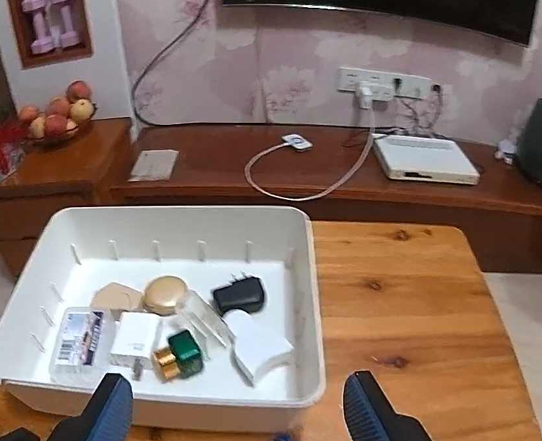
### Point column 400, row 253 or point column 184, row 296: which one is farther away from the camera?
point column 400, row 253

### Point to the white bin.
column 314, row 309

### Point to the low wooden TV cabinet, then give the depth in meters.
column 364, row 192, 1.147 meters

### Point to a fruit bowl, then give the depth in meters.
column 57, row 119, 1.049 meters

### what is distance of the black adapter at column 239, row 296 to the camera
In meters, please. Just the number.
0.438

